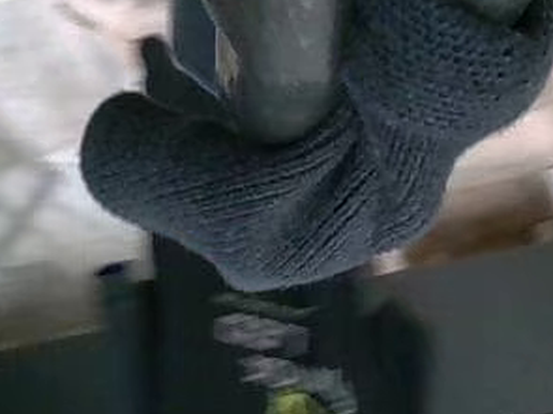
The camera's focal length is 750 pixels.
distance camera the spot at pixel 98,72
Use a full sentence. In this image, the depth of the spot at pixel 98,72 is roughly 117.4 cm.
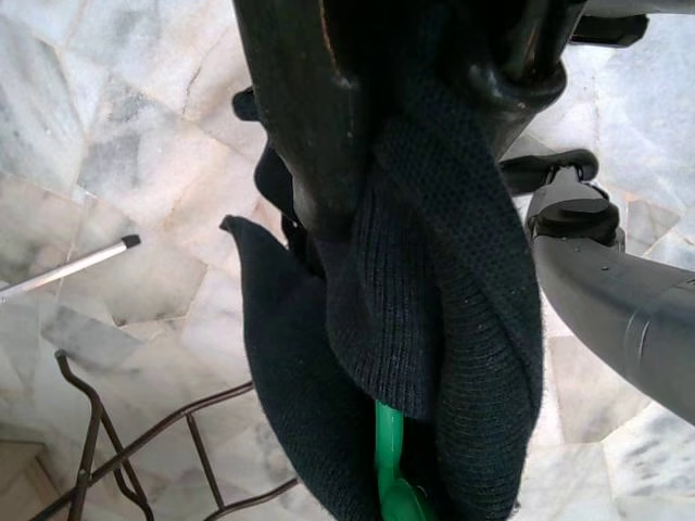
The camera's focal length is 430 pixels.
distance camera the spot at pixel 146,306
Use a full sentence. In this image, the depth of the spot at pixel 146,306 is roughly 102.1 cm.
